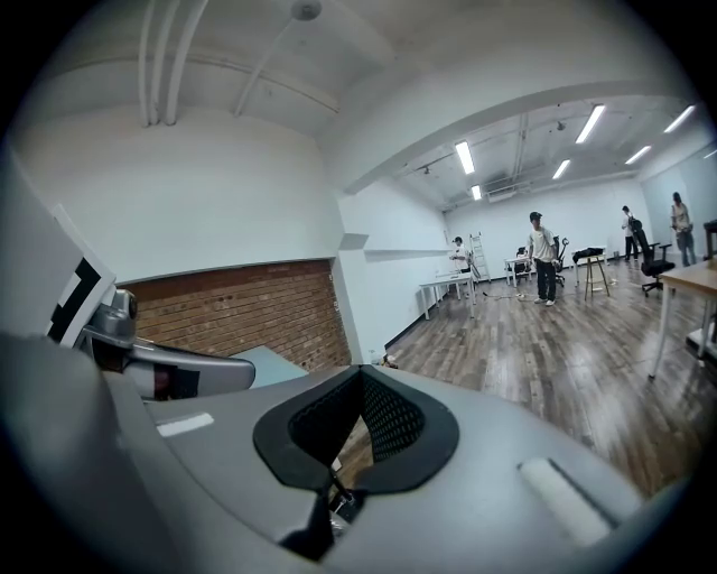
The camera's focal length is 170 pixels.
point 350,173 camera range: 5 ft.
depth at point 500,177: 12 ft.
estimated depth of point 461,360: 5 ft.
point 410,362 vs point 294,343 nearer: Point 294,343.
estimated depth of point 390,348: 8 ft.
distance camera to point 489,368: 4 ft.
